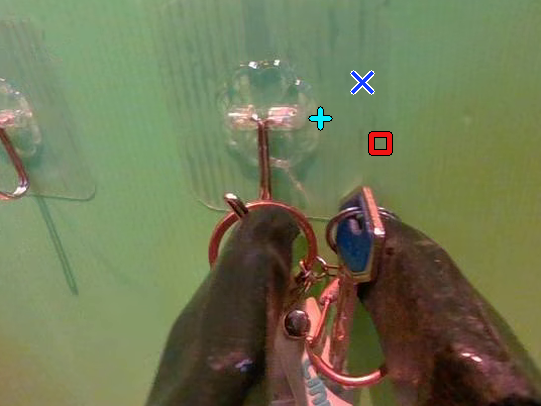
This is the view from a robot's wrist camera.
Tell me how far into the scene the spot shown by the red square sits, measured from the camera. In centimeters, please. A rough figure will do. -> about 9 cm
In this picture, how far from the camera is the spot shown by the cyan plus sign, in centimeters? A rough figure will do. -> about 9 cm
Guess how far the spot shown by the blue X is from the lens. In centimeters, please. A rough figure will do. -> about 9 cm
